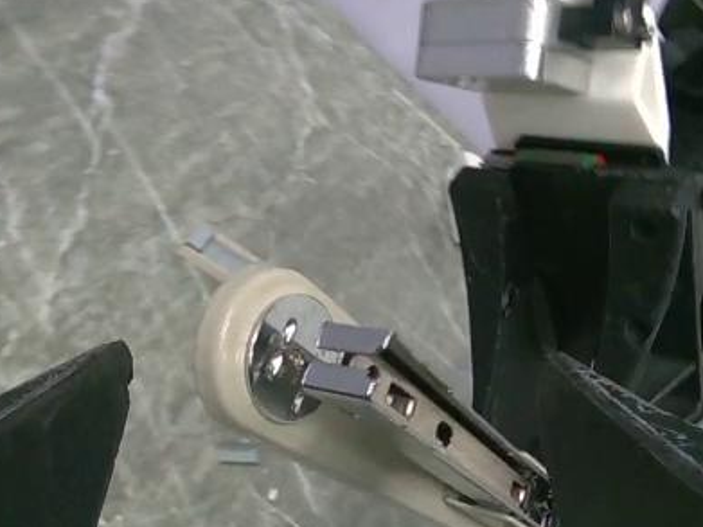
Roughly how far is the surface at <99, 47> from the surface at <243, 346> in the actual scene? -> roughly 50.8 centimeters
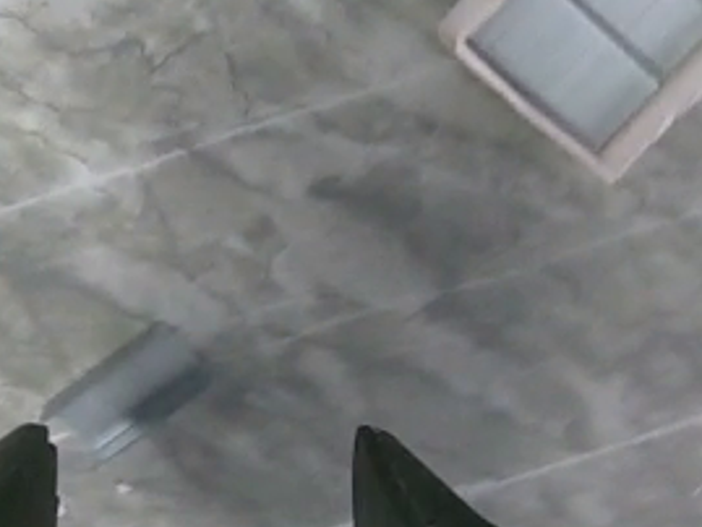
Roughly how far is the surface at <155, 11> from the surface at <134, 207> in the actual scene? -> roughly 2.9 centimeters
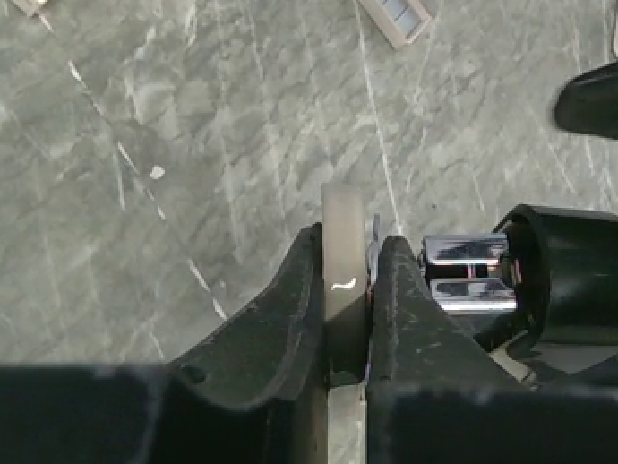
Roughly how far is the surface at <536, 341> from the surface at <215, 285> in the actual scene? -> roughly 23.6 centimeters
